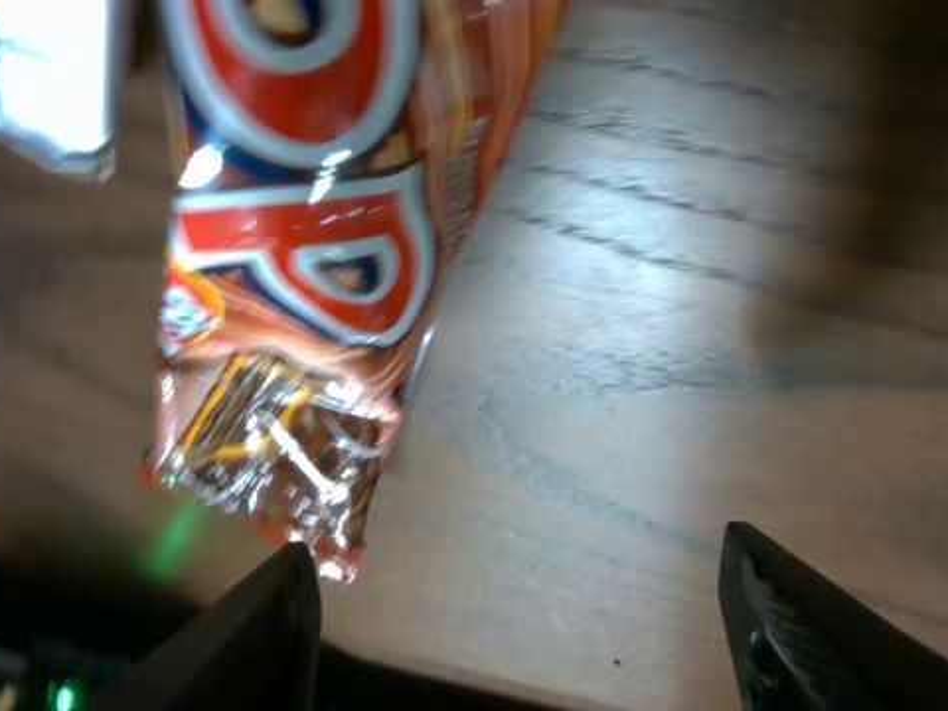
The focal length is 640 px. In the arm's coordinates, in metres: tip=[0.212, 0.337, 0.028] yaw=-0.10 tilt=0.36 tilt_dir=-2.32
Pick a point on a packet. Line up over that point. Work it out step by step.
Packet: at (348, 99)
Where the gripper would land: (551, 398)
Offset right in the image: about -0.020 m
Offset up in the image: about 0.065 m
Image right, in the arm's axes = (cos(yaw), sin(yaw)) = (cos(-0.10), sin(-0.10)) = (0.995, -0.100)
Image up, in the arm's axes = (-sin(yaw), cos(yaw)) = (0.100, 0.995)
Move = offset right * image right + offset up * image up = -0.020 * (0.995, -0.100) + 0.065 * (0.100, 0.995) = (-0.013, 0.067) m
Goal = tip + move = (0.212, 0.337) + (-0.013, 0.067) = (0.199, 0.404) m
Distance to move = sqrt((-0.013)^2 + 0.067^2) = 0.068 m
Lined up before moving (within 0.02 m)? 0.068 >= 0.02, so no
